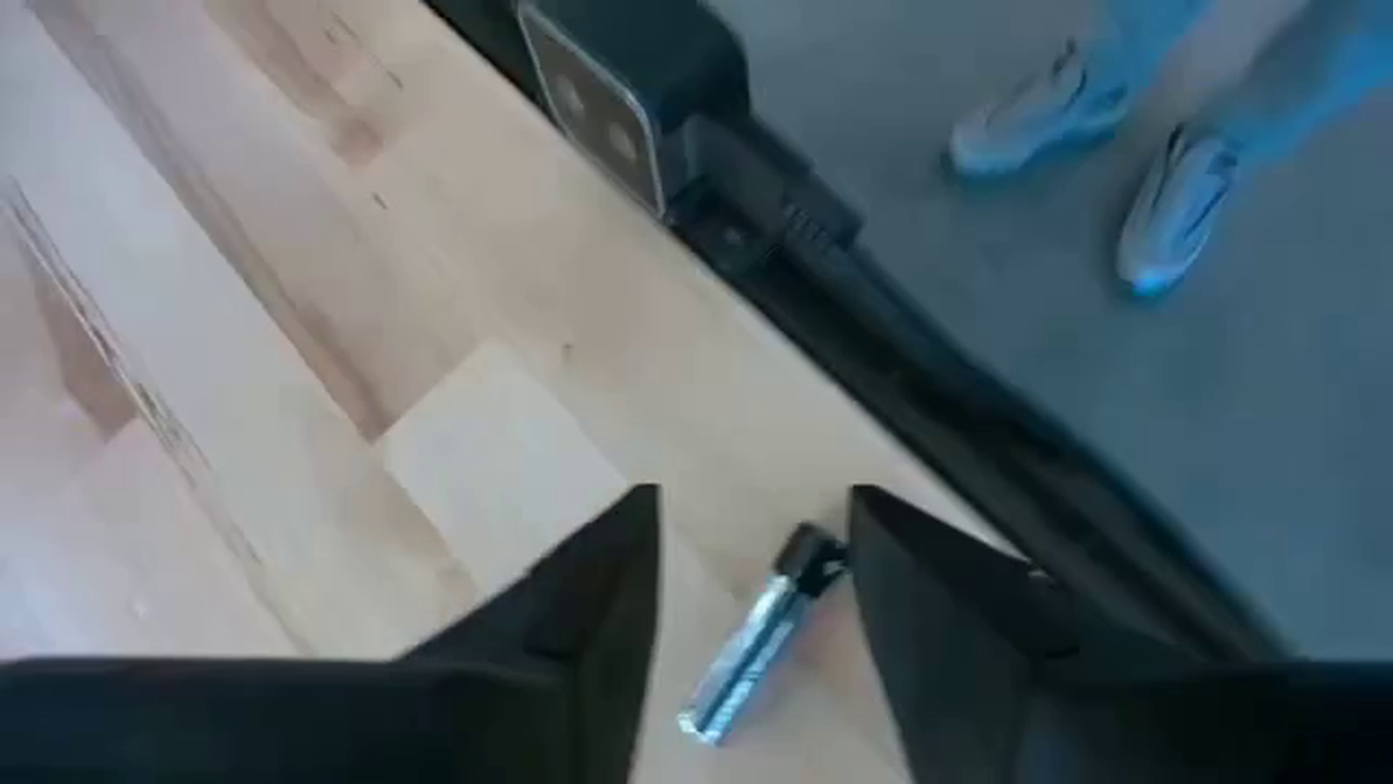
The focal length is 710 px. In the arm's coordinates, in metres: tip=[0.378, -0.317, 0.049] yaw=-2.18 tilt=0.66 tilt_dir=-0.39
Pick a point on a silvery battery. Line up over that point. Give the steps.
Silvery battery: at (752, 641)
Where the gripper would land: (785, 548)
Offset right in the image ≈ -0.008 m
Offset up in the image ≈ -0.020 m
Image right, in the arm's axes = (cos(yaw), sin(yaw)) = (cos(-2.18), sin(-2.18)) = (-0.572, -0.820)
Image up, in the arm's axes = (-sin(yaw), cos(yaw)) = (0.820, -0.572)
Move = offset right × image right + offset up × image up = -0.008 × (-0.572, -0.820) + (-0.020) × (0.820, -0.572) = (-0.012, 0.018) m
New position = tip + move = (0.378, -0.317) + (-0.012, 0.018) = (0.366, -0.299) m
Distance to move = √((-0.012)² + 0.018²) = 0.022 m
Already lined up (within 0.02 m)? 0.022 ≥ 0.02, so no
